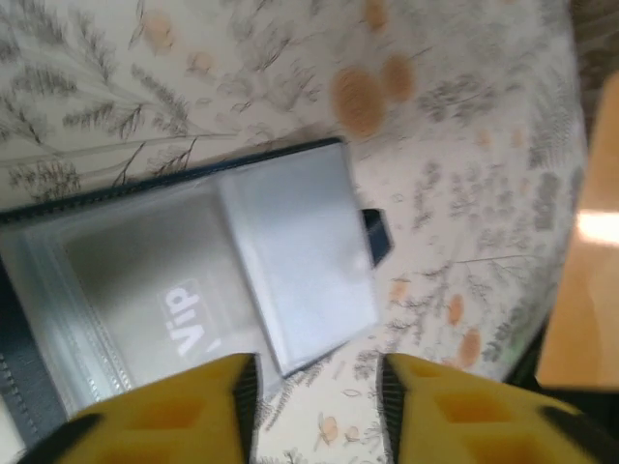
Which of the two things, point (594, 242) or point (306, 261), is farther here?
point (306, 261)

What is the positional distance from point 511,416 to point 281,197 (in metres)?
0.120

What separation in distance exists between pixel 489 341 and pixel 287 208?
0.231 meters

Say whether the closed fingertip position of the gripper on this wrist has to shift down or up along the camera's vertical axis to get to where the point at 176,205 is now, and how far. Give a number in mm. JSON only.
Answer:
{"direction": "up", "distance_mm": 44}

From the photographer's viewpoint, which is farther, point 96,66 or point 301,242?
point 301,242

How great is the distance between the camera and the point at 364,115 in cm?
21.1

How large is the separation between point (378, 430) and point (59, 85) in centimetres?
23.0

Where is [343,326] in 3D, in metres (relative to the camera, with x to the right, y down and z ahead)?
(0.015, 0.046, 0.184)

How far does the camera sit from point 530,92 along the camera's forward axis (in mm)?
342

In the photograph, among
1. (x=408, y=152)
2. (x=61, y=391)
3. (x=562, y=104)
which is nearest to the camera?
(x=61, y=391)

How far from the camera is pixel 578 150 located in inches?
16.62

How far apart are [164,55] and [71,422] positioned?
0.131 m

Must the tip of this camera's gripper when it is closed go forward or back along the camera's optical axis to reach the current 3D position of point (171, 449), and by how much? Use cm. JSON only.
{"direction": "back", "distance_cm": 3.8}

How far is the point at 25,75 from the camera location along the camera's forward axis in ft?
0.388

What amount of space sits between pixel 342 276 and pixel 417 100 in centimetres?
13.3

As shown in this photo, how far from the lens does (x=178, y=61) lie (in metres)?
0.147

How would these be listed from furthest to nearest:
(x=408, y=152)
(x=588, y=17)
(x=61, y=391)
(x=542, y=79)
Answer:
1. (x=588, y=17)
2. (x=542, y=79)
3. (x=408, y=152)
4. (x=61, y=391)

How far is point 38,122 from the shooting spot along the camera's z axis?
120 millimetres

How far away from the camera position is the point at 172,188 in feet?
0.447

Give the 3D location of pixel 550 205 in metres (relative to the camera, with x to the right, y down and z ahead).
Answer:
(0.239, -0.027, 0.375)

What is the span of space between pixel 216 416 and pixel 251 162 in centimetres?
11.2

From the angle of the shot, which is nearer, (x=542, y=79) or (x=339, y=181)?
(x=339, y=181)

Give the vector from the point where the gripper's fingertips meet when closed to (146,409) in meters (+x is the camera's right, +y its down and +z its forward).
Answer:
(-0.032, -0.002, -0.026)

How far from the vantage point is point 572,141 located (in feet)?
1.343

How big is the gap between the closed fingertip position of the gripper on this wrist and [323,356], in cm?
9.2

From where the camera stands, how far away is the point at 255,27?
0.168m

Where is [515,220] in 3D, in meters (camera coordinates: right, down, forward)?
(0.179, -0.010, 0.329)
